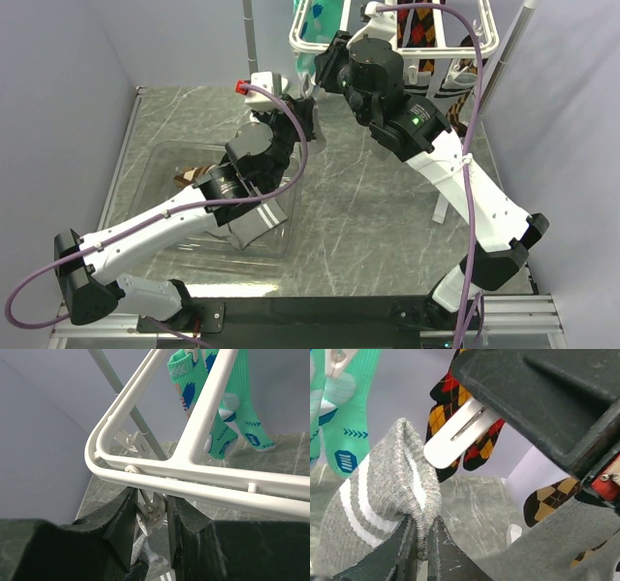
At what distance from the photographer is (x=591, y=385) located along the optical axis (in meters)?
0.11

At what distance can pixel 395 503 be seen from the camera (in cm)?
14.4

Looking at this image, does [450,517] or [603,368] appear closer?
[603,368]

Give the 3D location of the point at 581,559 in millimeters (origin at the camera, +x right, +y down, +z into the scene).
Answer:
(110, 89, 318)

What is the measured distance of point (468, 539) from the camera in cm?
72.3

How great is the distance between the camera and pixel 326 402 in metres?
0.49

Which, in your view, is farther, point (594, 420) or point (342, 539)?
point (342, 539)

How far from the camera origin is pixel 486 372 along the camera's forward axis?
13.8 cm

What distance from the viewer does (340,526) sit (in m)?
0.17

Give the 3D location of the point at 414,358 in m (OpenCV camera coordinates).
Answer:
(-0.090, -0.188, 0.592)

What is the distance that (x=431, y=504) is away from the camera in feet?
0.46

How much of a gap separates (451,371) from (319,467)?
0.59 m

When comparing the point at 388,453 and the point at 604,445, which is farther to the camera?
the point at 388,453

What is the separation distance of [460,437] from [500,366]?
35 millimetres

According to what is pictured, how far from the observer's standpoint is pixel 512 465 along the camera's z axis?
0.94 m

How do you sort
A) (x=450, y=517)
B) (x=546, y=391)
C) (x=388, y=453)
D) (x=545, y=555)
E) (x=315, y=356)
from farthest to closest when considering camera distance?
(x=450, y=517) → (x=315, y=356) → (x=545, y=555) → (x=388, y=453) → (x=546, y=391)

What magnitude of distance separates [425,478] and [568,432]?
0.07 m

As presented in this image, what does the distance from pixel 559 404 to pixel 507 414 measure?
0.059ft

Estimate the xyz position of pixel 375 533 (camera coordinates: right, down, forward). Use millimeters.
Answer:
(-42, 33, 154)

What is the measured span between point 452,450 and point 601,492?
0.222 feet

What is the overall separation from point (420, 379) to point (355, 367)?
0.18 m

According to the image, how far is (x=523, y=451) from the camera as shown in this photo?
907 millimetres

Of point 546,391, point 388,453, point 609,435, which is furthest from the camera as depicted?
point 388,453
